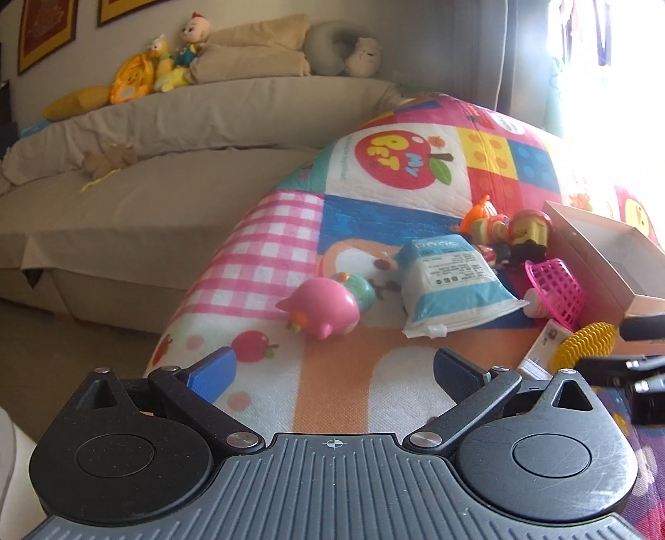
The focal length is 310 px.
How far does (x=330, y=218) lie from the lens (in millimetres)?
337

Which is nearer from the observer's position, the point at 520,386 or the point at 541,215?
the point at 520,386

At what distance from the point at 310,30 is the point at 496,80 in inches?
29.79

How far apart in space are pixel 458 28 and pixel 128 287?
4.299ft

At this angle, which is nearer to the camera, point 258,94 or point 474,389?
point 474,389

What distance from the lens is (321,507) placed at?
4.2cm

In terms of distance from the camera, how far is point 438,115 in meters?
0.482

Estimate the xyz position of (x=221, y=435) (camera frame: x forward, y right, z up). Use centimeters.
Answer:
(6.2, -2.6, -3.7)

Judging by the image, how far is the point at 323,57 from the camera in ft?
3.135

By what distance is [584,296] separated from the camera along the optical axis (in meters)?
0.211

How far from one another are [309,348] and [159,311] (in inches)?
26.70

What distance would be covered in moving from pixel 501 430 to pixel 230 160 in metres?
1.004

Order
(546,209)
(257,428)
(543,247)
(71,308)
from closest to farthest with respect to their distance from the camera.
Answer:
(257,428) → (543,247) → (546,209) → (71,308)

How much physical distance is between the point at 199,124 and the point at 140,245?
2.165ft

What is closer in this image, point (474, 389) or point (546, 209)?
point (474, 389)

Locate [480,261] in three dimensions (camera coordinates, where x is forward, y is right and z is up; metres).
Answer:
(0.222, 0.113, 0.010)

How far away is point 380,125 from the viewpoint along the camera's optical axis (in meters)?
0.480

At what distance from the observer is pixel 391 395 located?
0.179m

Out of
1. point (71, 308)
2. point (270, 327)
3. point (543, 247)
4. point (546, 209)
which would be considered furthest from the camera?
point (71, 308)

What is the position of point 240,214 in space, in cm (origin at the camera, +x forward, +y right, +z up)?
(60.1, -18.9, 12.0)

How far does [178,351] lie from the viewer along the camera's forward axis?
0.201m

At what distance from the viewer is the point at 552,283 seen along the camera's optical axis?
213 millimetres

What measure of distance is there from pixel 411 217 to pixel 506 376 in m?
0.299
